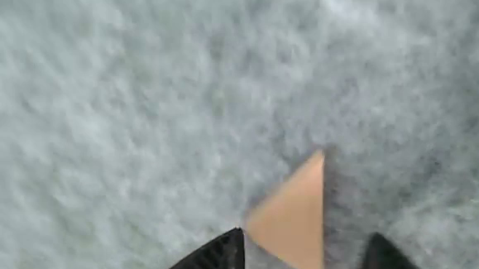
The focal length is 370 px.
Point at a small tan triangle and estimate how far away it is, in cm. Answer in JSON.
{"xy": [294, 219], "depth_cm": 11.5}
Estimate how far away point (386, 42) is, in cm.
10.6
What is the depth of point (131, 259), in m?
0.132
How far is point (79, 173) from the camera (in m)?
0.119
